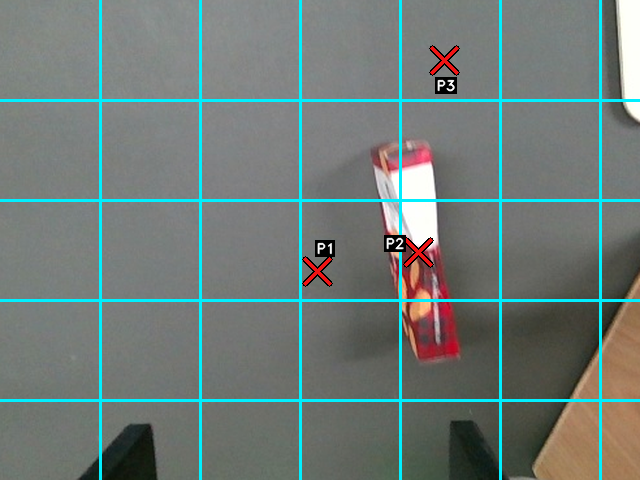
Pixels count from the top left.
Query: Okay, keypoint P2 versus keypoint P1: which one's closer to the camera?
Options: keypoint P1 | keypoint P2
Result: keypoint P2
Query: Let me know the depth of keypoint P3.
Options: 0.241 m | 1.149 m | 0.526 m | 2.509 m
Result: 0.526 m
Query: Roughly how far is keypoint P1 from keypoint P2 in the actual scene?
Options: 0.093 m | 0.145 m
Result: 0.145 m
